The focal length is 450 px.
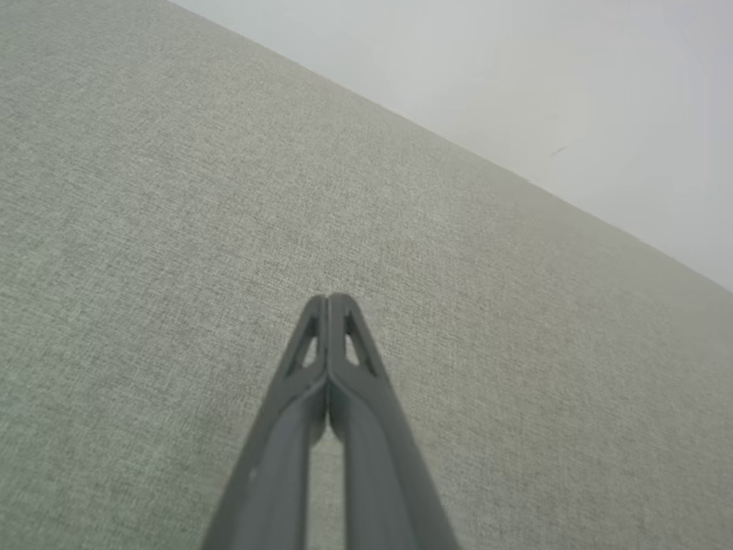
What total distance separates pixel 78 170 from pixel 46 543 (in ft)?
0.49

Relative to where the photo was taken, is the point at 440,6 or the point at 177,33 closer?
the point at 177,33

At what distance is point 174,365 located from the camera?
15.3cm

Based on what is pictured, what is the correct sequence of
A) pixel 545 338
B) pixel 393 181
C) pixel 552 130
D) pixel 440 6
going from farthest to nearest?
pixel 552 130, pixel 440 6, pixel 393 181, pixel 545 338

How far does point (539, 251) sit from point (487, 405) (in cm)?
15.9

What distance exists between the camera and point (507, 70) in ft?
1.88

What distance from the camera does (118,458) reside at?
0.13 metres

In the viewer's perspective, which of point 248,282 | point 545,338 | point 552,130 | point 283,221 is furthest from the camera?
point 552,130

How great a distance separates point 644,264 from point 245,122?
1.174ft

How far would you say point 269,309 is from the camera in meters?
0.19

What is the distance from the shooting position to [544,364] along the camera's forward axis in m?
0.24

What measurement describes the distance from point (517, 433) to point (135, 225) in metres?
0.19

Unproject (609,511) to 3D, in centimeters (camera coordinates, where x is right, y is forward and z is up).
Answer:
(10.8, 20.1, -10.5)

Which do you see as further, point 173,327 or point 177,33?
point 177,33

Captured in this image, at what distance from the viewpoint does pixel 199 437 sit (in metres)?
0.14

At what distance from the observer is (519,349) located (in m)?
0.24

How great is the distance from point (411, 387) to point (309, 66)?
0.51 metres

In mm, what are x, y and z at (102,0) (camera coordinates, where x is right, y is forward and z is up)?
(-204, 333, 214)

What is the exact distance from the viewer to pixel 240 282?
0.618ft

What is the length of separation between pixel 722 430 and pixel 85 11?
1.661 feet

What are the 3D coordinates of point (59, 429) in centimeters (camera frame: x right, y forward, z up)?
(-9.4, 12.6, -4.7)

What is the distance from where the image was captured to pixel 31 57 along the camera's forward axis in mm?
235

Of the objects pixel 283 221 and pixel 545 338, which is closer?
pixel 283 221
